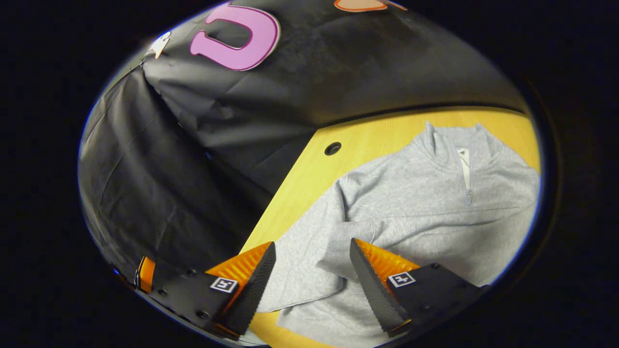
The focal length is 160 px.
[request] What depth would a depth sensor at the camera report for point 399,154? Reply in plain English.
[reply] Relative to the camera, point 399,154 sits at a depth of 0.248 metres.
[request] How far off is point 360,209 from point 436,142? Reply in plain English.
[reply] From point 436,142 to point 360,209 it is 0.197 metres.
[request] Depth to point 430,201, please. Reply in plain English.
[reply] The depth of point 430,201 is 0.170 metres.
[request] How far is point 186,199 from me, looking through this camera? Reply in plain English.
[reply] Seen from the camera, point 186,199 lies at a depth of 0.553 metres.
[request] Work out which of point 295,111 and point 345,78 is closer to the camera. Reply in plain English.
[reply] The nearer to the camera, of point 295,111 and point 345,78, is point 345,78.
[request] What depth would a depth sensor at the camera report for point 436,142? Reply in plain English.
[reply] The image puts point 436,142 at a depth of 0.199 metres.
[request] dist point 399,154 to point 186,199? Reply in plain English.
[reply] Measured in 3D, the distance from point 399,154 to point 186,199 is 0.822 metres.
[request] Please compute the straight-line distance between point 430,201 and point 295,111. Reply in plain English.
[reply] The segment joining point 430,201 and point 295,111 has a length of 0.462 metres.
